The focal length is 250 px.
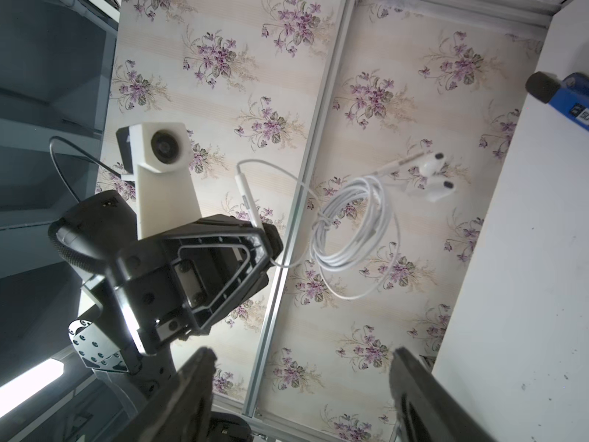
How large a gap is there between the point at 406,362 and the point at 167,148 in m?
0.18

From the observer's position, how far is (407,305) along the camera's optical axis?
1.990 feet

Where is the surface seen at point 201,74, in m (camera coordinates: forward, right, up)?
(0.613, -0.229, 0.337)

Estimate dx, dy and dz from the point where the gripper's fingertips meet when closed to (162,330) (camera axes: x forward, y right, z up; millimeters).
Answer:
(63, -85, -15)

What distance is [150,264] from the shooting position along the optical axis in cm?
15.9

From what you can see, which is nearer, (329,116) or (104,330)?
(104,330)

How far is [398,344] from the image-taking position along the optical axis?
2.032 feet

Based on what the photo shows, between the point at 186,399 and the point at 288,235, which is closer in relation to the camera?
the point at 186,399

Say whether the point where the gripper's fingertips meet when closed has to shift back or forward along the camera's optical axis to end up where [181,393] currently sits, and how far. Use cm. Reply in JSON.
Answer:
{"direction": "back", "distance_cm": 1.9}

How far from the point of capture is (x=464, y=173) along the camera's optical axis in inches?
21.85

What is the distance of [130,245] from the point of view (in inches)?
6.21

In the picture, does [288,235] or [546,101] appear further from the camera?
[288,235]

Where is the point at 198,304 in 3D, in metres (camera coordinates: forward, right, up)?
(0.160, -0.061, -0.050)

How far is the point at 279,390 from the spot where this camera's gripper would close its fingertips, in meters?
0.70

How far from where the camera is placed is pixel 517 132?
468mm

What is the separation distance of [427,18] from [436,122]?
0.672 feet

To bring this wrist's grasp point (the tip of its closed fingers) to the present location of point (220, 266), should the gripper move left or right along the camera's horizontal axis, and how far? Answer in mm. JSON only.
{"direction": "left", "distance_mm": 49}

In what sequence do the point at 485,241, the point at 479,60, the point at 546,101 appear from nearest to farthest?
the point at 546,101
the point at 485,241
the point at 479,60

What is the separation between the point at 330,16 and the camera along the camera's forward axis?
1.811 ft

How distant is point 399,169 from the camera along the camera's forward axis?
0.57 metres

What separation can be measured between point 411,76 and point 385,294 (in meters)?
0.47

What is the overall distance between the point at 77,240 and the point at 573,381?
0.53 m

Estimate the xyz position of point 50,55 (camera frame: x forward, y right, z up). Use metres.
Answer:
(1.844, -1.799, 1.138)

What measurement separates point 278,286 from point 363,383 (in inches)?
12.93

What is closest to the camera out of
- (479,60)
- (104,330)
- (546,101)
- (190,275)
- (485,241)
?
(190,275)

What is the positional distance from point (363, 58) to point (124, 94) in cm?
60.7

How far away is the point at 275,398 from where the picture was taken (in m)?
0.68
